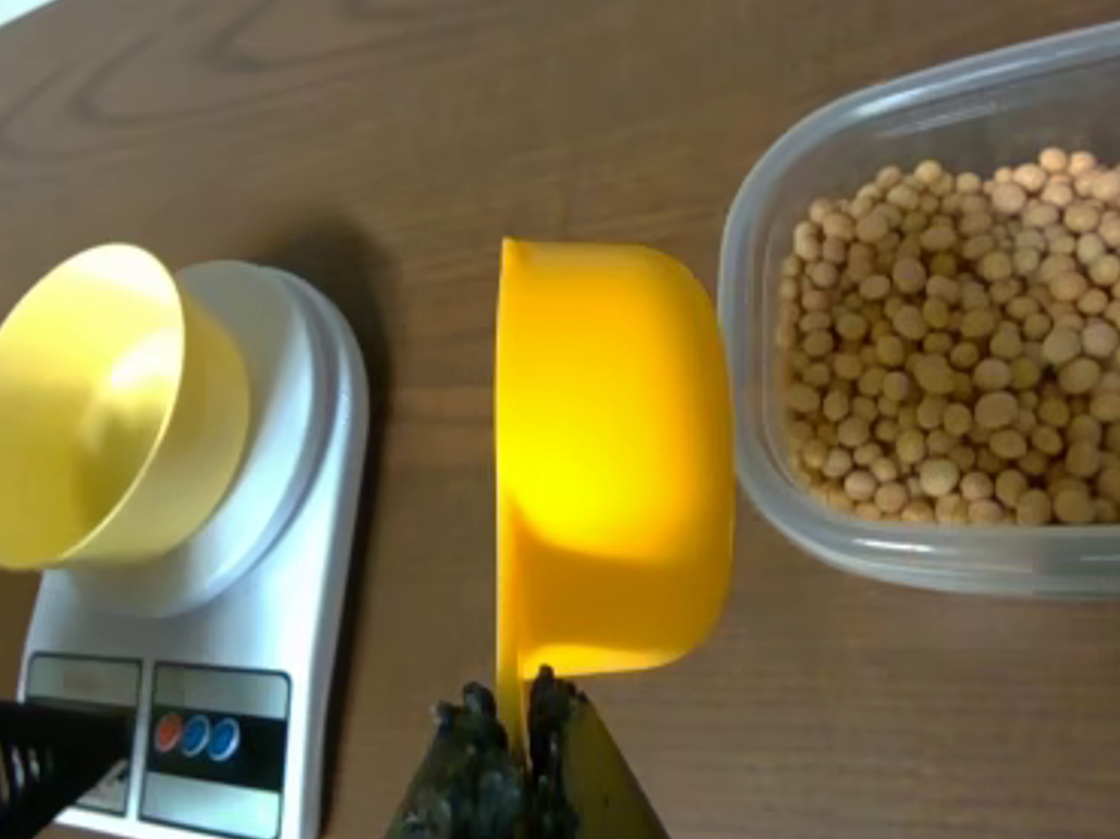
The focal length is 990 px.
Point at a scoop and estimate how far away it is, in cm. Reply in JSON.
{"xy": [609, 380], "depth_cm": 10.3}
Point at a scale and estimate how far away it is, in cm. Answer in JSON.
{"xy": [186, 637], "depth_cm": 35.5}
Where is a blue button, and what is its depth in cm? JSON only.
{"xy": [228, 734], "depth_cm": 33.5}
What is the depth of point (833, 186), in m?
0.243
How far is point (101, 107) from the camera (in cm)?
56.0
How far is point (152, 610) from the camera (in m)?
0.362
